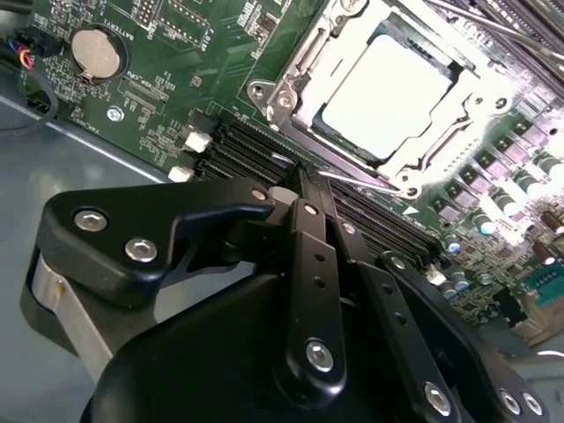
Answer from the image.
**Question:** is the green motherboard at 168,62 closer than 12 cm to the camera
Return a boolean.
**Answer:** False

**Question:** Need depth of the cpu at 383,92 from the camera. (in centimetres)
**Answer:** Roughly 14.9 cm

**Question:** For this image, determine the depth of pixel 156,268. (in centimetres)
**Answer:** Roughly 7.2 cm

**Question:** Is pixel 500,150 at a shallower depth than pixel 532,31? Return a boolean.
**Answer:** False

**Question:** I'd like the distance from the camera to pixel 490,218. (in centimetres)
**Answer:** Roughly 18.9 cm

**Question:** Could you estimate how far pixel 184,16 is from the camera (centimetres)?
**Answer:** Roughly 14.3 cm

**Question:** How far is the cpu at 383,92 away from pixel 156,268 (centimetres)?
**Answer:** Roughly 12.1 cm

